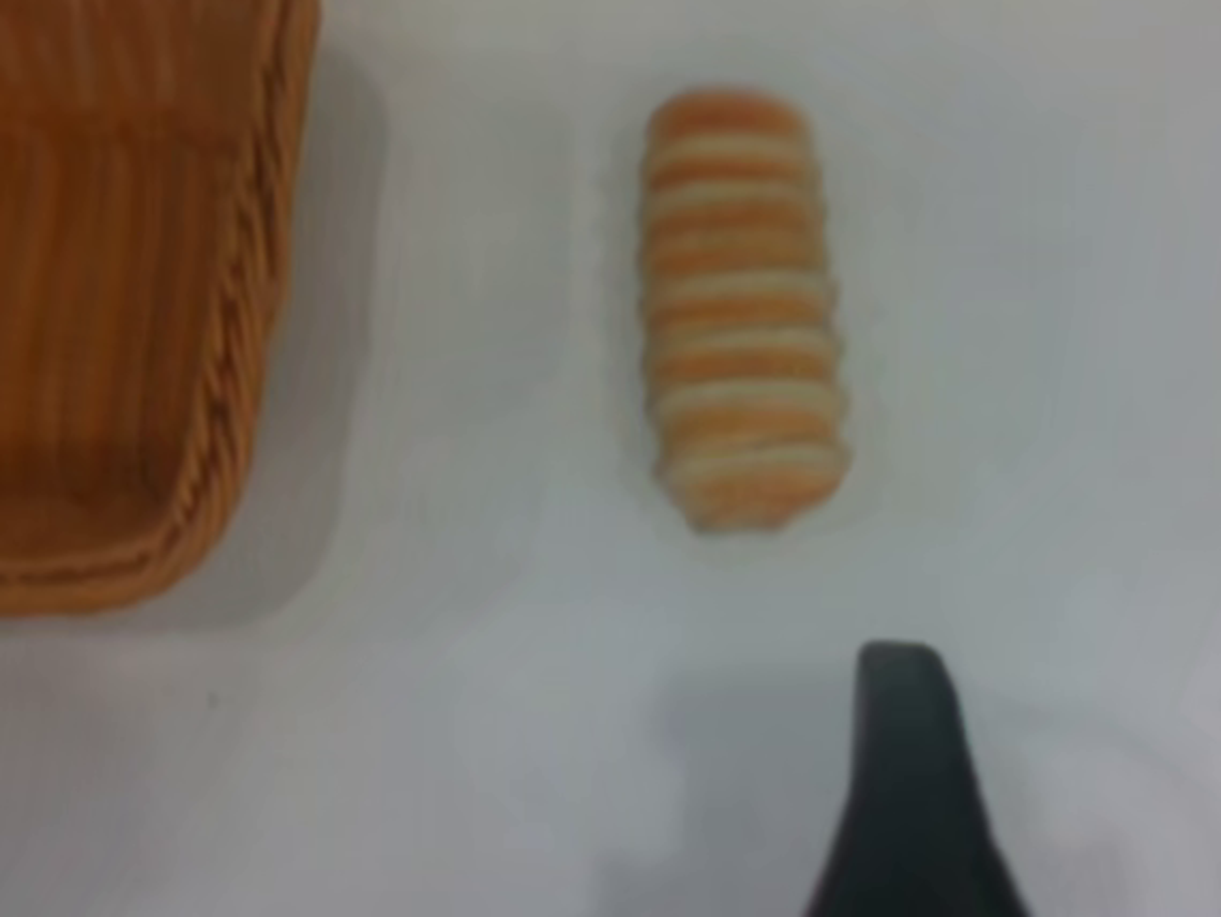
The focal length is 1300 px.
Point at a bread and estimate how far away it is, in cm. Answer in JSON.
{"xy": [740, 365], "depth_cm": 38.9}
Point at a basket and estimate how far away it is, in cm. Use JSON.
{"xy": [159, 18], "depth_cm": 39.0}
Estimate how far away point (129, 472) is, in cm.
40.1
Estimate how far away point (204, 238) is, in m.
0.42
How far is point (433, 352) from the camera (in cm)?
42.4
